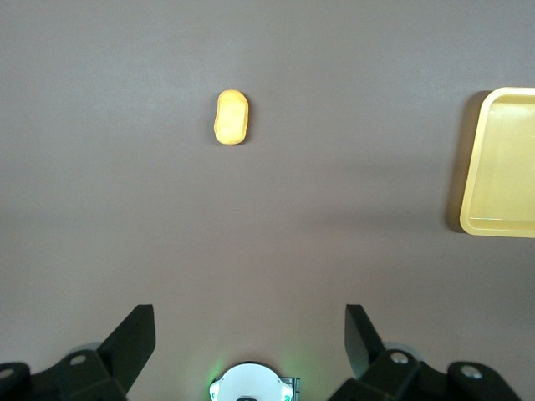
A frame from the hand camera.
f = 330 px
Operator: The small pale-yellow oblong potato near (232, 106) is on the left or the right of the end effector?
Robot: left
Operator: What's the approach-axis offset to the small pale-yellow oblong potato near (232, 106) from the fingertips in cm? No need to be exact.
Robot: 40
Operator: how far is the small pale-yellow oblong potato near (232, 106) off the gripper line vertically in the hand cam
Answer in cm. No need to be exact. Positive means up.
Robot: 19
